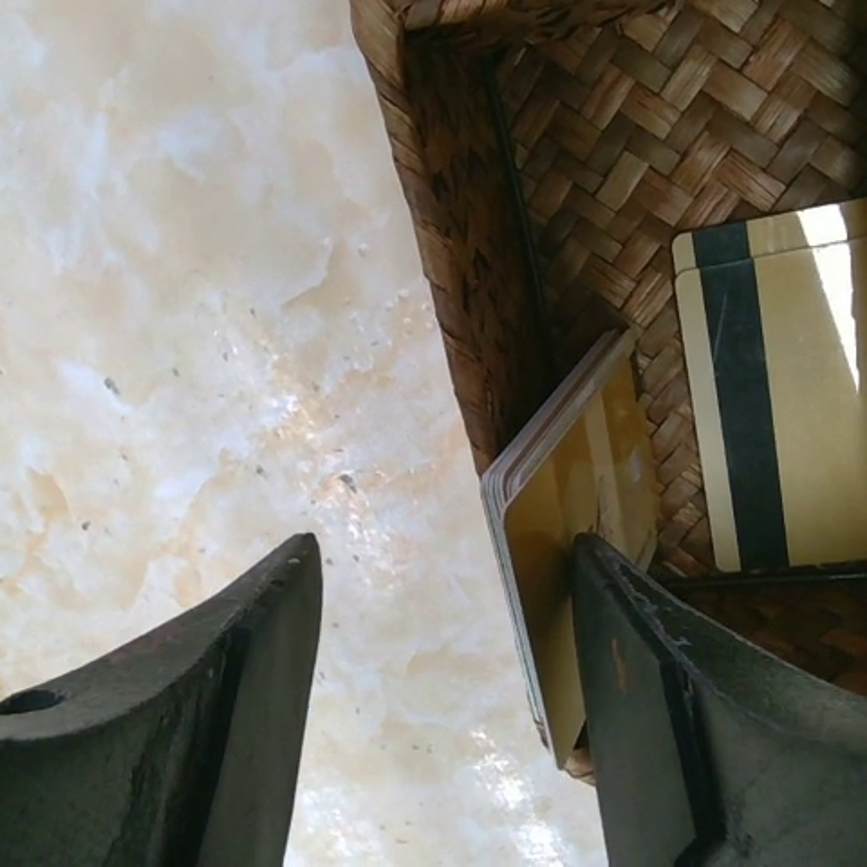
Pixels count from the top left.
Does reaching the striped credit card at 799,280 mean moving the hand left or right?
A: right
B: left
A
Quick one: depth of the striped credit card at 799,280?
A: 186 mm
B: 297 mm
A
